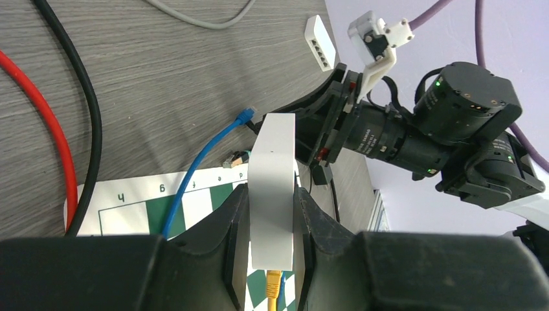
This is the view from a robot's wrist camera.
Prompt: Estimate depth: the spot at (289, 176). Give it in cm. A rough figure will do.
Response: Roughly 13 centimetres from the viewpoint.

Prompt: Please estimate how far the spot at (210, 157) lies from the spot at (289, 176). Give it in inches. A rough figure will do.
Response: I get 7 inches.

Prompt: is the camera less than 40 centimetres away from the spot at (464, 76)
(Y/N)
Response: Y

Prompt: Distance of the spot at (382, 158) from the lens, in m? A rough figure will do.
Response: It's 0.30 metres away.

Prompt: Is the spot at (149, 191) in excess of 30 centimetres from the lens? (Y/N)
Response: N

